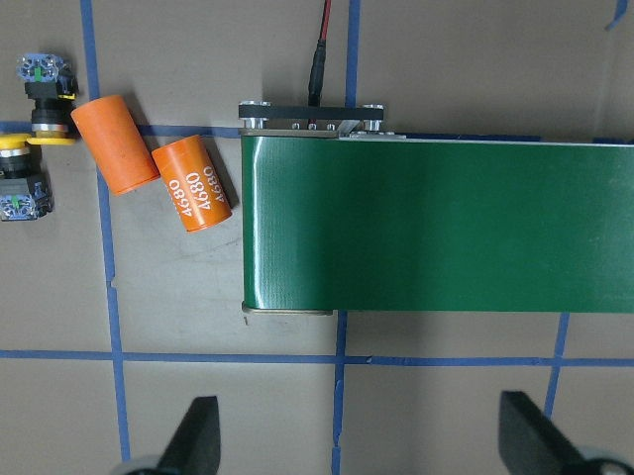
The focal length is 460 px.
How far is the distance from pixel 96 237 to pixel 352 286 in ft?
0.87

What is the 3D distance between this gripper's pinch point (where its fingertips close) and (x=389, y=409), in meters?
0.39

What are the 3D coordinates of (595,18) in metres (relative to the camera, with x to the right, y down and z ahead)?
(0.254, -0.204, 0.420)

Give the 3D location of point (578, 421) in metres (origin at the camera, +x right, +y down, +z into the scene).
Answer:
(0.297, 0.209, 0.527)

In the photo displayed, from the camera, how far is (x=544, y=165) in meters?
0.38

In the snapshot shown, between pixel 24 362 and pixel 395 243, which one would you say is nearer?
pixel 395 243

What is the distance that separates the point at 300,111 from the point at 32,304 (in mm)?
349

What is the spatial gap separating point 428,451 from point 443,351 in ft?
0.42

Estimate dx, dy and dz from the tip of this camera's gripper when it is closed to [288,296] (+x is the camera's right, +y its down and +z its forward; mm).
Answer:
(-40, -7, 243)

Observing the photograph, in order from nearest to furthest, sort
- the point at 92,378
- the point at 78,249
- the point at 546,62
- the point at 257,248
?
the point at 257,248 < the point at 546,62 < the point at 78,249 < the point at 92,378

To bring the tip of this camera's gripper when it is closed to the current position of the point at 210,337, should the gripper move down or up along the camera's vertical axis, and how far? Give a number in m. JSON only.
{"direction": "down", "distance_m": 0.048}

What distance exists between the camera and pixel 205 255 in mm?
471

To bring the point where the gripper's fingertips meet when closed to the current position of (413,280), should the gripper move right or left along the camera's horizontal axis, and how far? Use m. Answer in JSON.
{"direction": "right", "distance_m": 0.070}

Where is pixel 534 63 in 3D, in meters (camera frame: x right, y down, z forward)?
(0.201, -0.164, 0.429)

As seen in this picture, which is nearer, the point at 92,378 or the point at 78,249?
the point at 78,249

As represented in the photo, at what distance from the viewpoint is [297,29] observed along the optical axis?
16.44 inches

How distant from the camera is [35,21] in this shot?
16.31 inches

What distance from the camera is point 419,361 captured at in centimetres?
50.2

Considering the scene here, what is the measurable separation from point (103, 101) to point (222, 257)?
180mm

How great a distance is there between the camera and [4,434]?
1.698 ft

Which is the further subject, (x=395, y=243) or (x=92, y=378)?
(x=92, y=378)

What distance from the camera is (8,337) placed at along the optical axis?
48.9 centimetres

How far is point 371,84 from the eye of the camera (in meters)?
0.43

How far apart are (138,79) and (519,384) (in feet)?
1.67

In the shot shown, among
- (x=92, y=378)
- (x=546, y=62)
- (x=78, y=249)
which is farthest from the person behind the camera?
(x=92, y=378)

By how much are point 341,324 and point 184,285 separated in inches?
6.67

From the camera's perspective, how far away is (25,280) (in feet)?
1.55
